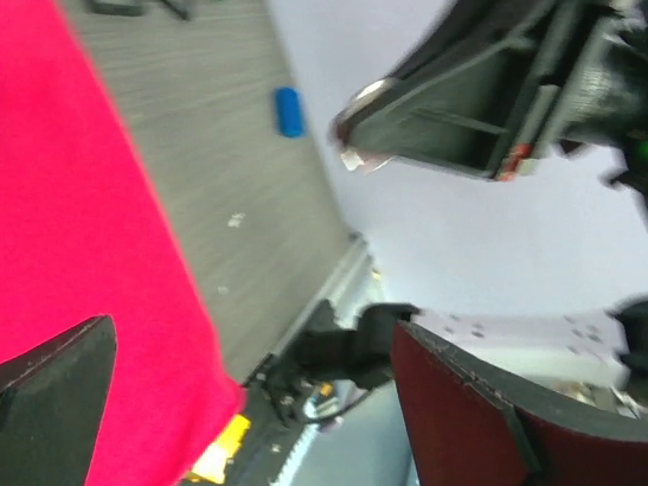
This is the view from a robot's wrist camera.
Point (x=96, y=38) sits 44.2 cm from the camera.
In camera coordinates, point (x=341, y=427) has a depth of 70.8 cm.
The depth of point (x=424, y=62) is 25.2 cm.
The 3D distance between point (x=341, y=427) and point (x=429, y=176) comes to 40.0 cm.
